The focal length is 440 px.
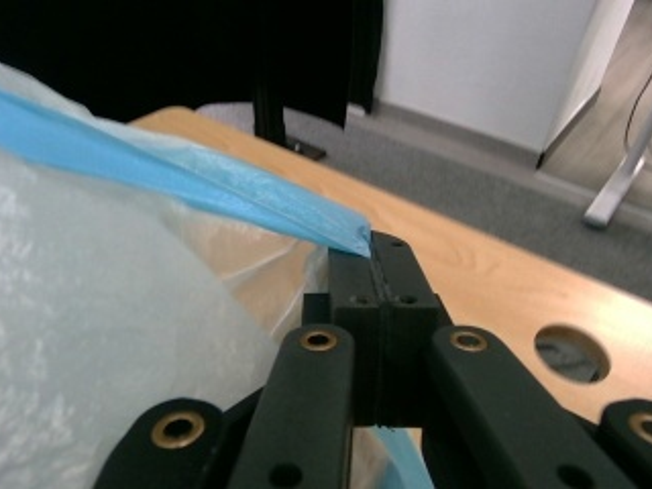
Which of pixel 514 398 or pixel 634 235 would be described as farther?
pixel 634 235

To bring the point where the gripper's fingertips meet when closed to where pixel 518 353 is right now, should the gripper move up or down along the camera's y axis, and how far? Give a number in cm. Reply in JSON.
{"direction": "down", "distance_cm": 7.0}

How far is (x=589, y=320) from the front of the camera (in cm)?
33.3

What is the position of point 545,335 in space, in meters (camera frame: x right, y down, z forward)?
(0.160, 0.066, 0.323)

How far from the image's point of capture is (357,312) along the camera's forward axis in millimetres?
79

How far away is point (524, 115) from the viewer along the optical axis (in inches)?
63.12

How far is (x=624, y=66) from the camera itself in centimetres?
242.0

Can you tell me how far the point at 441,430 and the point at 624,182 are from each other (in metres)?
1.753

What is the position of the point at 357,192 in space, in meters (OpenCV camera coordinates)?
(0.032, -0.053, 0.456)

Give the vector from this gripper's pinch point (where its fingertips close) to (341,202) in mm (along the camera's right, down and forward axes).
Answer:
(6, -48, 328)

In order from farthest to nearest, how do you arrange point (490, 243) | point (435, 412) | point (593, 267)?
point (593, 267) > point (490, 243) > point (435, 412)

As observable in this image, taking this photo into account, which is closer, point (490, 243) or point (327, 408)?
point (327, 408)

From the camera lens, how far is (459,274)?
0.368 meters

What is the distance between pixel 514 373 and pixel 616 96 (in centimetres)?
257.6

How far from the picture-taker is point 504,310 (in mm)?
339

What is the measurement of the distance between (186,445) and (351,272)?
0.051 metres

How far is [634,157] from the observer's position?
1.510 meters

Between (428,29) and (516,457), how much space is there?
1.796m

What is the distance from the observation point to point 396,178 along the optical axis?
5.276 ft

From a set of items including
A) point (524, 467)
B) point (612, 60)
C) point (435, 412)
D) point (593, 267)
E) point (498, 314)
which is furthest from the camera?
point (612, 60)

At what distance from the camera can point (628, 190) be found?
1518 millimetres

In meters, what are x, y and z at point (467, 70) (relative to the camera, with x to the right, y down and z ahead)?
(0.519, -0.639, 1.616)

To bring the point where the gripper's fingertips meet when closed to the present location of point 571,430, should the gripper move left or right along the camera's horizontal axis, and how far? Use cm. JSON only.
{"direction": "right", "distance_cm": 2.0}

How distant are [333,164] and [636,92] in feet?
5.360

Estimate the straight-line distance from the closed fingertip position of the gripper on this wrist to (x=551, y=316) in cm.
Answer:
27.9

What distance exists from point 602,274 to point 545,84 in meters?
0.689

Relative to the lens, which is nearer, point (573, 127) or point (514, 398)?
point (514, 398)
